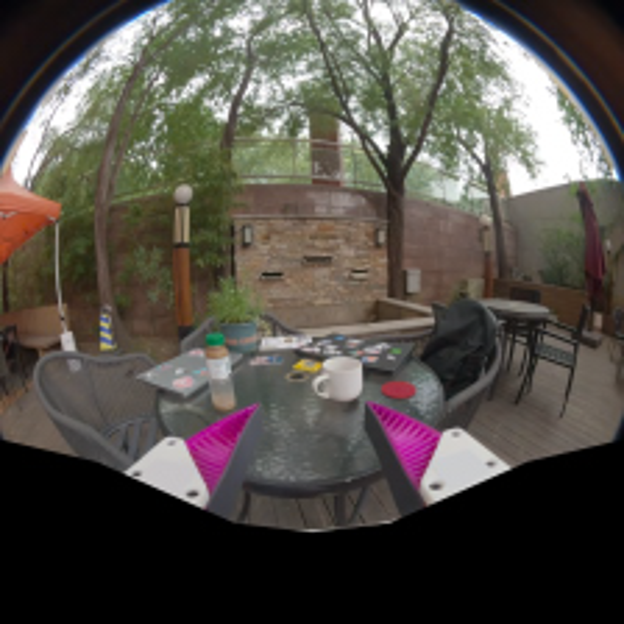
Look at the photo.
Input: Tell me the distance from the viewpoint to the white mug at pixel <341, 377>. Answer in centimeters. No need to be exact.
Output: around 51 cm
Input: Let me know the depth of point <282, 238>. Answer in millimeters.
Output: around 3549 mm
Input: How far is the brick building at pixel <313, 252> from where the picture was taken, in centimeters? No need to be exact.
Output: around 375 cm
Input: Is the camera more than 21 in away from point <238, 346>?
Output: yes
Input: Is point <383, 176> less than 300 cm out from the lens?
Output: no
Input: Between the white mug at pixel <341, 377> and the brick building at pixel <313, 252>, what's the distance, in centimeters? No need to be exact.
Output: around 341 cm
